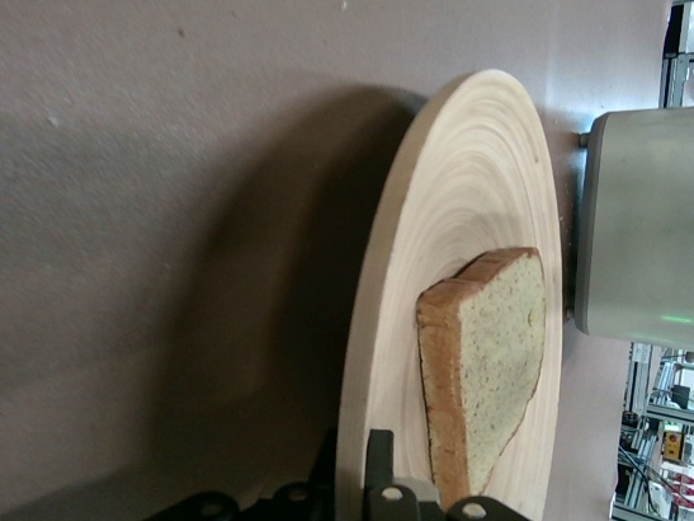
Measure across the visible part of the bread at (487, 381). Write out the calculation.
Physical size ≈ 11.3 cm
Opposite edges: (477, 258), (494, 465)
Size in the image = √((494 − 477)² + (465 − 258)²) = 208 px
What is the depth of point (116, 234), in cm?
12.5
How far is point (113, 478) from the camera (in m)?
0.131
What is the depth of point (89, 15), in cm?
11.4
